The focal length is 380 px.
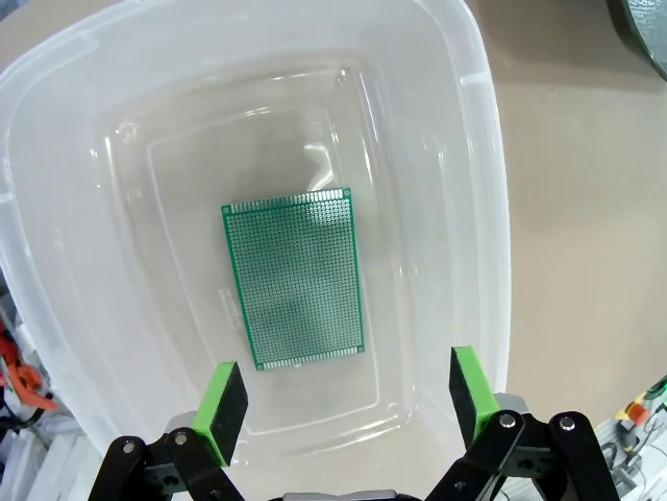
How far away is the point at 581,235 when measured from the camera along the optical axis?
284mm

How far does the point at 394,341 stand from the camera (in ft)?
0.911

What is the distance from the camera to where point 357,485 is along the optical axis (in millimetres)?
328

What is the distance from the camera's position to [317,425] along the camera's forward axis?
292mm

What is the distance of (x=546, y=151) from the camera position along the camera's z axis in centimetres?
25.3

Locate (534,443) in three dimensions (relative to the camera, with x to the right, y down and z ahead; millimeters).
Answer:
(57, 53, 88)

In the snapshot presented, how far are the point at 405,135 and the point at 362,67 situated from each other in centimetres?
5.1

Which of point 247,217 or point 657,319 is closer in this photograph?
point 247,217

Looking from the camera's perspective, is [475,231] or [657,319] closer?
[475,231]

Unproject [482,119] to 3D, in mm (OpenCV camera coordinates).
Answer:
(59, -54, 135)

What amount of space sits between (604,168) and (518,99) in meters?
0.117

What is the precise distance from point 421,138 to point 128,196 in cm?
17.8

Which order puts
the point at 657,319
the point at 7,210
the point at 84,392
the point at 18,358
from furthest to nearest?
the point at 18,358, the point at 657,319, the point at 84,392, the point at 7,210

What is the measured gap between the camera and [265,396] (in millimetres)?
274

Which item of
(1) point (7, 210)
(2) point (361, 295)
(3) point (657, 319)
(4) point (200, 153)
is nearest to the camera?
(1) point (7, 210)

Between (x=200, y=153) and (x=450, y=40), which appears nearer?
(x=450, y=40)

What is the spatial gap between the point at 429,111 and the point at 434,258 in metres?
0.095

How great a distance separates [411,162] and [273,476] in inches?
11.46

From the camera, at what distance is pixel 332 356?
10.59 inches

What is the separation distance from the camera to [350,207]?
0.775ft

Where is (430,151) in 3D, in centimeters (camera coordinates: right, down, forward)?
(4.9, -5.3, 18.3)

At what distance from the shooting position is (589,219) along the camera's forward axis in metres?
0.281

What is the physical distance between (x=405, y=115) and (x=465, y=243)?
81 millimetres
